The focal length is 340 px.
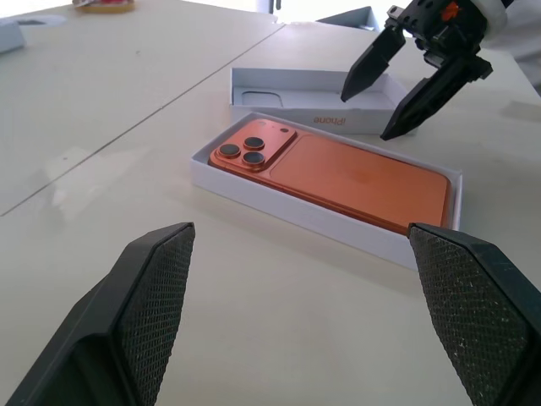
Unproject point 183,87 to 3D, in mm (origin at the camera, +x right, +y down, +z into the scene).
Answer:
(-96, -130, 367)

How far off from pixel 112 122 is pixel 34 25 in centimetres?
37.2

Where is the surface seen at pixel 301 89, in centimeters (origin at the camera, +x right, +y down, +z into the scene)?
(3.5, -13.0, 37.4)

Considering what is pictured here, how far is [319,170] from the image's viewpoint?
0.736ft

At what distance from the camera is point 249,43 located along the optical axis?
51.3 centimetres

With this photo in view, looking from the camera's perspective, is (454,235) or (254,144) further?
(254,144)

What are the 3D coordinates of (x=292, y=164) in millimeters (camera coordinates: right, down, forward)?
(15, -27, 227)

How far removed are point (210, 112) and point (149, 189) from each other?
125mm

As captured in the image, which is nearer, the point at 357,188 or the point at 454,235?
the point at 454,235

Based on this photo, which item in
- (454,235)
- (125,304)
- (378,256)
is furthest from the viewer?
(378,256)

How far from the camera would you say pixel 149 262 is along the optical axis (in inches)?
2.78

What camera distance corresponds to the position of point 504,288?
63mm

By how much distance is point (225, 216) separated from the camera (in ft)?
0.715

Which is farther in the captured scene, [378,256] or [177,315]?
[378,256]

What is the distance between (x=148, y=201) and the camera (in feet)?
0.735

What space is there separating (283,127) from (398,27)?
0.125m

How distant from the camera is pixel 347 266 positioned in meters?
0.192

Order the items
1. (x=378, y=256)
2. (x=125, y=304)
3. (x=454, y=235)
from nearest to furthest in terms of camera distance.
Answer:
(x=125, y=304), (x=454, y=235), (x=378, y=256)

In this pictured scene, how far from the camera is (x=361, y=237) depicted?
0.196 metres

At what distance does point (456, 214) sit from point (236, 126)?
16.6cm

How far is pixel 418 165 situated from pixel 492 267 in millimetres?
184

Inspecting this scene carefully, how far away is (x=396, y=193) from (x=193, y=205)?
0.432 feet

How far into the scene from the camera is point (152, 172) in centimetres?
24.9
